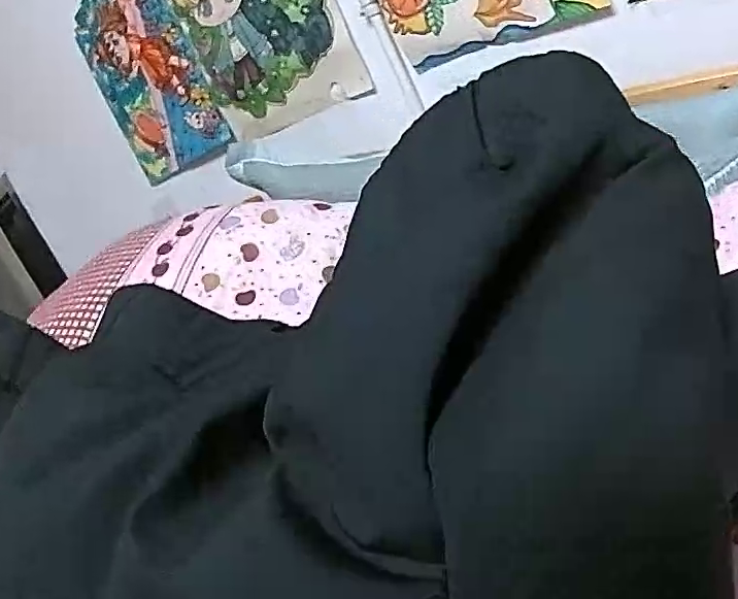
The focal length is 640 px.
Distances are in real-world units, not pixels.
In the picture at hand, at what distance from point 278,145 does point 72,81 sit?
0.49 m

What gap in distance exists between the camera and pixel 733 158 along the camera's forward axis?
0.44 metres

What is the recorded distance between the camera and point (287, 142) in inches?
36.41

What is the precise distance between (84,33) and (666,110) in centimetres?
96.0

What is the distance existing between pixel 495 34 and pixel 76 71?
0.79 m

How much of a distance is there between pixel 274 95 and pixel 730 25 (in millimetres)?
608

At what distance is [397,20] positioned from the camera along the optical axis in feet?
2.45

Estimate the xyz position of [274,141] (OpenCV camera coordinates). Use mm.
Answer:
(-148, -237, 934)

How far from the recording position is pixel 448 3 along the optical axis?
70.6cm

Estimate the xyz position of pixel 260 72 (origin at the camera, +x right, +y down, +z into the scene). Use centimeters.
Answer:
(-16.8, -32.9, 87.6)

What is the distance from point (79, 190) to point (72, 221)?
102mm

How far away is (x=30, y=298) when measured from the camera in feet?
4.60

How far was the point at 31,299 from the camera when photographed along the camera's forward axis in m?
1.41

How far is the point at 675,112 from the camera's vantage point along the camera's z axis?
0.53 meters

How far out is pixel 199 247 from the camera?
0.58 m

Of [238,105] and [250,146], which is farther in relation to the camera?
[238,105]

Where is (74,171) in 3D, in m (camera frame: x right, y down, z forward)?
(-0.621, -0.277, 1.206)

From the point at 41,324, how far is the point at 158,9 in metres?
0.57

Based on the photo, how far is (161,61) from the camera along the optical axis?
37.15 inches
